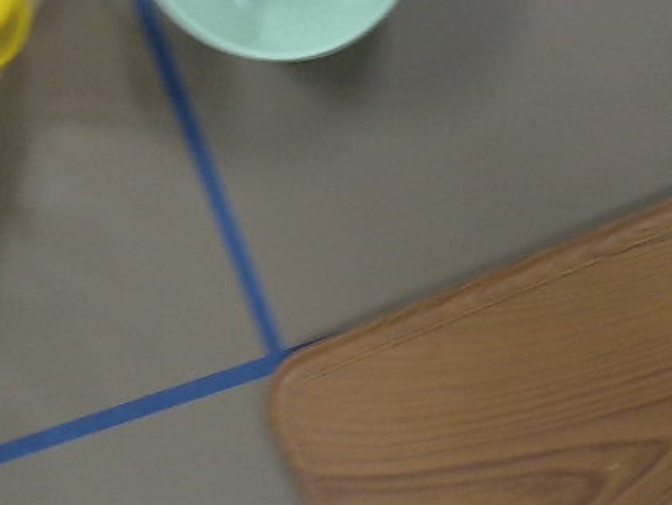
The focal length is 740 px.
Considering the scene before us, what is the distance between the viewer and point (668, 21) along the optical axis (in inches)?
14.43

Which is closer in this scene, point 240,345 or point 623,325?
point 623,325

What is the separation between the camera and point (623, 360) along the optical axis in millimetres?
365

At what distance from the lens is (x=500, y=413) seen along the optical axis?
0.37 m

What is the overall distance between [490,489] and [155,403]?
7.11 inches

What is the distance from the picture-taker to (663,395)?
36.3 cm

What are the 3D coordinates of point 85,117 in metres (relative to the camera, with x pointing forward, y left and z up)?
(0.408, 0.137, 0.074)

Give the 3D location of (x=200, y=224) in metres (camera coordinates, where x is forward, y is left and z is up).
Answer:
(0.401, 0.073, 0.015)

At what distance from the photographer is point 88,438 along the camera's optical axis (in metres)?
0.41

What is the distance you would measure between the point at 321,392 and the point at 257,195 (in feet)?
0.35

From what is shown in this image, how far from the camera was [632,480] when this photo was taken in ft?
1.20

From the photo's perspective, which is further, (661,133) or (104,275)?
(104,275)

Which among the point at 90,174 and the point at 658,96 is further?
the point at 90,174

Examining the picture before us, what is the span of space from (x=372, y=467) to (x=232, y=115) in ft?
0.65

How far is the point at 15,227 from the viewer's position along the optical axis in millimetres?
414

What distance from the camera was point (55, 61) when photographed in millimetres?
409

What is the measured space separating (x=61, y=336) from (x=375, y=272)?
17.5cm

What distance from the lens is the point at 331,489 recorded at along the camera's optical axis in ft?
1.25

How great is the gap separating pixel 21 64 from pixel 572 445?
355 mm

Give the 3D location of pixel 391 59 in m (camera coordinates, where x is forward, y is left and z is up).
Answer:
(0.387, -0.029, 0.101)

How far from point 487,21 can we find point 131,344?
25.5cm
